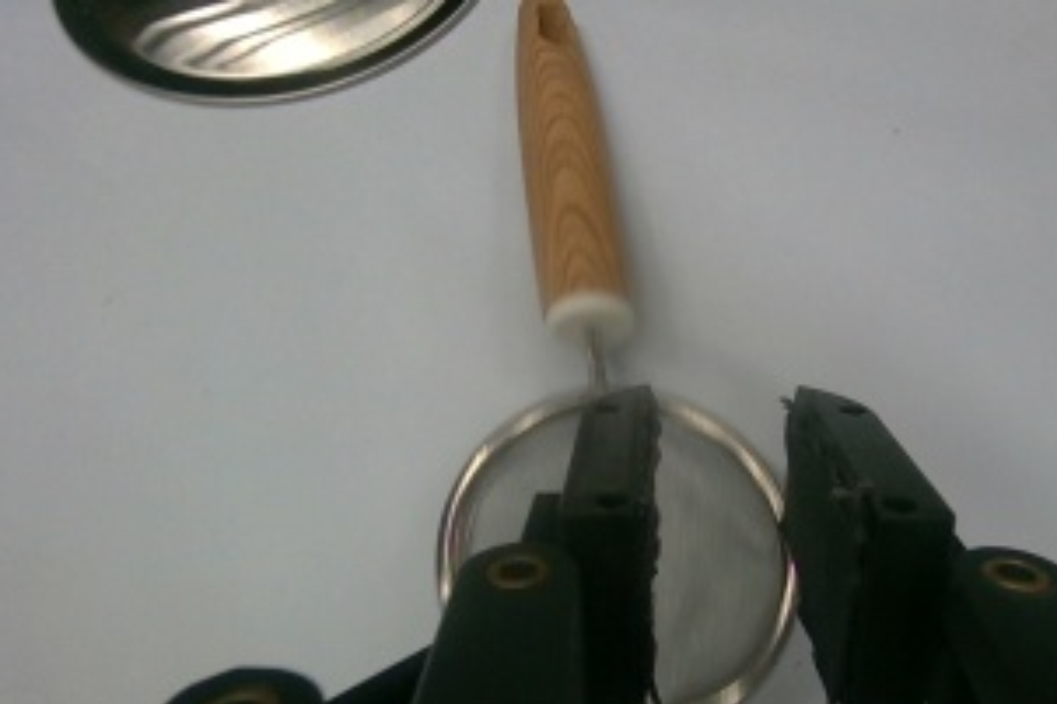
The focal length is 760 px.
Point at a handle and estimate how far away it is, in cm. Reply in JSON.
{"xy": [568, 173], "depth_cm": 18.5}
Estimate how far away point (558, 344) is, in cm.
19.5
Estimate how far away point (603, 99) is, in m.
0.226
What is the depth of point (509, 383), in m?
0.191
